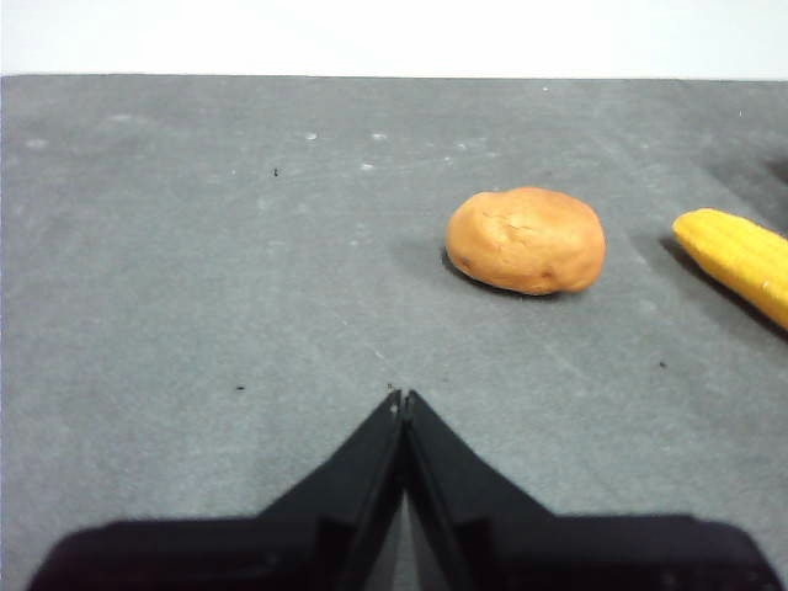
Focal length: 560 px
### Confirm or deny: the potato is wider than 5 inches. Answer yes or no.
No

### How big is the potato along its longest side in inches? Leave out the unit.
3.6

### Can you tell how far the yellow vegetable at (736, 251) is from the camera in inches? Leave out the unit.
13.3

